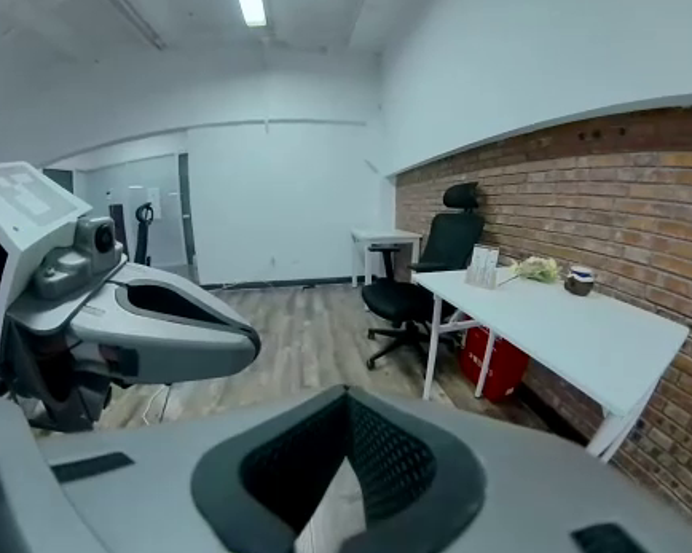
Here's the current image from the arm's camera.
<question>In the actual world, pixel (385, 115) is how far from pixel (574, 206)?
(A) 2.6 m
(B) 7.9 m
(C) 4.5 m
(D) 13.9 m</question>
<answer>(A) 2.6 m</answer>
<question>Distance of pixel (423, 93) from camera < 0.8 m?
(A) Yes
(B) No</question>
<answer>(B) No</answer>
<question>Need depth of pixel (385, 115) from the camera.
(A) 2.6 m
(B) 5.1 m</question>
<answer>(A) 2.6 m</answer>
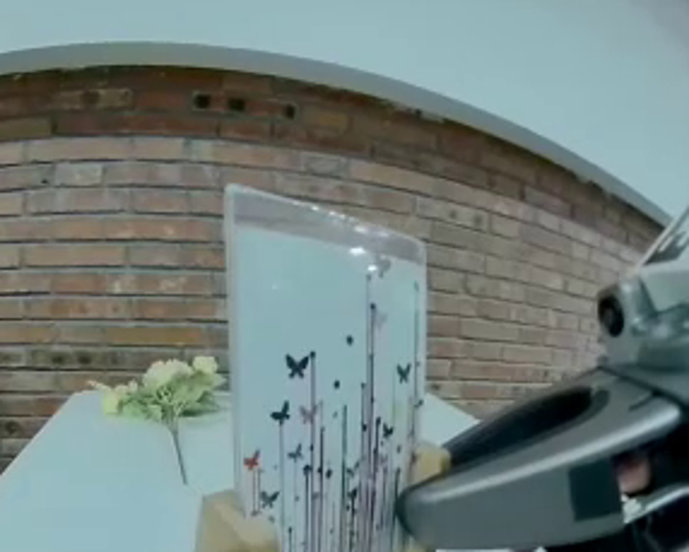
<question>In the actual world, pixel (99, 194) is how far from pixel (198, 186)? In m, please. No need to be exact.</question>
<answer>0.2 m</answer>
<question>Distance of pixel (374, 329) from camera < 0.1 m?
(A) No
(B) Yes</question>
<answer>(A) No</answer>
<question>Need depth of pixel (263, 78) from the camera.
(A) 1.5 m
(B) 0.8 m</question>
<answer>(B) 0.8 m</answer>
